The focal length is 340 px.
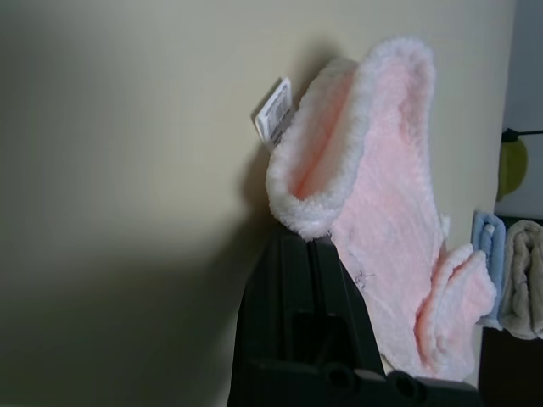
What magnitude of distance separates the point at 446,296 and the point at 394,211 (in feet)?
0.386

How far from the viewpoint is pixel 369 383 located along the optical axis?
0.060 m

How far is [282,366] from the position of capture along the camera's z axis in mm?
60

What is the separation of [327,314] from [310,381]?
24 mm

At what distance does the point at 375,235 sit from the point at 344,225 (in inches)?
1.31

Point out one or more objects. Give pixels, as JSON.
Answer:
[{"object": "small white label", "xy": [273, 115]}, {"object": "beige towel", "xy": [522, 281]}]

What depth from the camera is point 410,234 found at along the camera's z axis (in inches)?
8.21

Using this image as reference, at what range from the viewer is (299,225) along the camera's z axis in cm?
11.2

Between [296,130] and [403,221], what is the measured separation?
109 mm

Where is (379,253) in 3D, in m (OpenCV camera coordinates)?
(0.060, 0.027, 0.186)

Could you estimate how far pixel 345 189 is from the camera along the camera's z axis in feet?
0.384

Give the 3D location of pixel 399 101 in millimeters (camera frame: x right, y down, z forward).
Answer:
(65, -53, 169)

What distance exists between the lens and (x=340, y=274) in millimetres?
97

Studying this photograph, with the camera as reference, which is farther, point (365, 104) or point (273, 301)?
point (365, 104)

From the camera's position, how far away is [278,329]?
0.079 meters

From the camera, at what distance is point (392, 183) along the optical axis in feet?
0.616

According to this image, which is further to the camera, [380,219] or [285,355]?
[380,219]

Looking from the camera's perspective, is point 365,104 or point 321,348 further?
point 365,104
